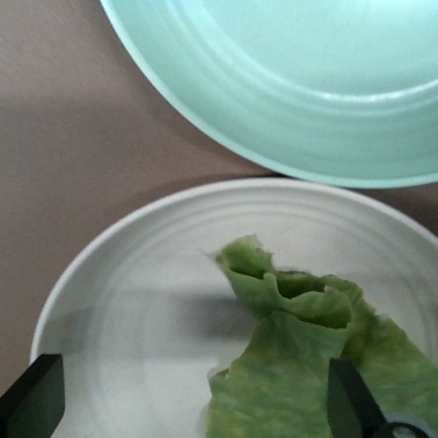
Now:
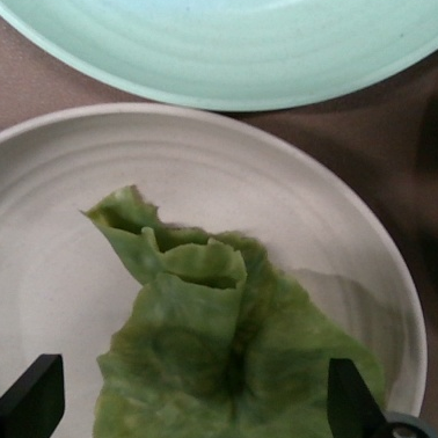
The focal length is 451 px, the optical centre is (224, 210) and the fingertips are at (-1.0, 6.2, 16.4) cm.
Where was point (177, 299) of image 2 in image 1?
[291, 334]
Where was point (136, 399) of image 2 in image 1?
[243, 413]
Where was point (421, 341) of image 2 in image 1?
out of view
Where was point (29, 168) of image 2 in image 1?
[167, 222]
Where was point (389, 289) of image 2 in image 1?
out of view
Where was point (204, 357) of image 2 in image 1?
[312, 381]
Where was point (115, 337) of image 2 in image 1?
[233, 363]
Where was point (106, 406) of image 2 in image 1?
[216, 418]
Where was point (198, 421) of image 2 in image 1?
[301, 434]
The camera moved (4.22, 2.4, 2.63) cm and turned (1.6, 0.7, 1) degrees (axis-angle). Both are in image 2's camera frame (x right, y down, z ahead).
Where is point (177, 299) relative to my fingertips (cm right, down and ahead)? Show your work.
In image 1: (291, 334)
Lens distortion: small
Corrected for the turn = (291, 334) rotated by (-1.6, -0.7, -1) degrees = (288, 346)
Parallax in x = 288 - 177 = 111 px
Pixels from centre = 288 - 224 = 64 px
Depth = (focal length * move right - pixels from centre * move ahead) / parallax = (451 * 4.22 - 64 * 2.63) / 111 = (1903.22 - 168.32) / 111 = 1734.9 / 111 = 15.6 cm
Right of the camera = (x - centre x) * depth / focal length = (177 - 224) * 15.6 / 451 = -1.6 cm
Down from the camera = (y - centre y) * depth / focal length = (299 - 210) * 15.6 / 451 = 3.1 cm
From the fingertips = (right, down, depth) - fingertips = (-1.6, 3.1, 15.6) - (-1.0, 6.2, 16.4) = (-0.6, -3.1, -0.8) cm
Is that point where the fingertips would close? no
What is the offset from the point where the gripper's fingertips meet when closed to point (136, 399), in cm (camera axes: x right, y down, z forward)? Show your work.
In image 1: (243, 413)
Lens distortion: small
Corrected for the turn = (243, 413) rotated by (-1.6, -0.7, -1) degrees = (241, 428)
Parallax in x = 241 - 136 = 105 px
Pixels from centre = 241 - 224 = 17 px
Depth = (focal length * move right - pixels from centre * move ahead) / parallax = (451 * 4.22 - 17 * 2.63) / 105 = (1903.22 - 44.71) / 105 = 1858.51 / 105 = 17.7 cm
Right of the camera = (x - centre x) * depth / focal length = (136 - 224) * 17.7 / 451 = -3.5 cm
Down from the camera = (y - centre y) * depth / focal length = (399 - 210) * 17.7 / 451 = 7.4 cm
From the fingertips = (right, down, depth) - fingertips = (-3.5, 7.4, 17.7) - (-1.0, 6.2, 16.4) = (-2.5, 1.2, 1.3) cm
Is that point where the fingertips would close? maybe
